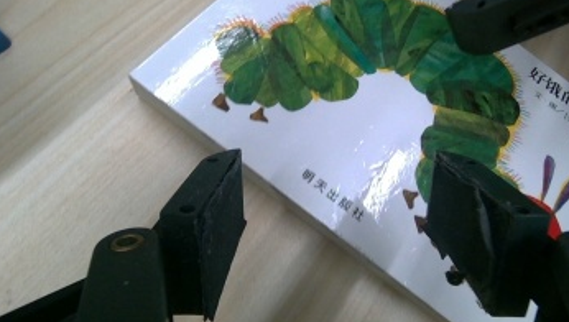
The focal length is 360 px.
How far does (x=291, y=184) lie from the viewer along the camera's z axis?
4.76 inches

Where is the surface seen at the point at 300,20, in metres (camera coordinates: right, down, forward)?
(0.007, -0.057, 0.144)

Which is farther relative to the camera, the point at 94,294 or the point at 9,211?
the point at 9,211

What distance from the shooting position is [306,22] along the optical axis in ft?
0.473

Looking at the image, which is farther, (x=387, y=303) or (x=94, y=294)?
(x=387, y=303)

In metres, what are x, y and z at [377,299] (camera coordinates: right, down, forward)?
(0.033, 0.050, 0.125)

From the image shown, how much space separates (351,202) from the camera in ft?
0.399

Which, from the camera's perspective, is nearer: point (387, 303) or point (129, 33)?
point (387, 303)

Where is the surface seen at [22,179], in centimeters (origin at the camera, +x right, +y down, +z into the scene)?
(-8.8, 0.6, 12.5)

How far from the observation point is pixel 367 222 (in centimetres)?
12.1

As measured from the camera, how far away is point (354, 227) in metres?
0.119

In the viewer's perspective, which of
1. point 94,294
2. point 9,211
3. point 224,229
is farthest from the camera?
point 9,211

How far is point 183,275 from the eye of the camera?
0.220ft

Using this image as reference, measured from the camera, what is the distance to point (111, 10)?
15.2cm

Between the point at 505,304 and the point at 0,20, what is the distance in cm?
19.1

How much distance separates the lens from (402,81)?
0.465 ft

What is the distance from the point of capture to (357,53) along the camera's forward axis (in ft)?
0.468

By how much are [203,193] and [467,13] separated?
10.5 centimetres

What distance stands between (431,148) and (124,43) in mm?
130

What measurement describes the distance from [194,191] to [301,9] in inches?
4.05

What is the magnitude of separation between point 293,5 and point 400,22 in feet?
0.155

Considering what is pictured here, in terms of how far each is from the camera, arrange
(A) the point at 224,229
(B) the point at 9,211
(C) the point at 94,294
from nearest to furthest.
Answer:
(C) the point at 94,294 < (A) the point at 224,229 < (B) the point at 9,211

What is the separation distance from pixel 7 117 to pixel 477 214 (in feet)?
0.504
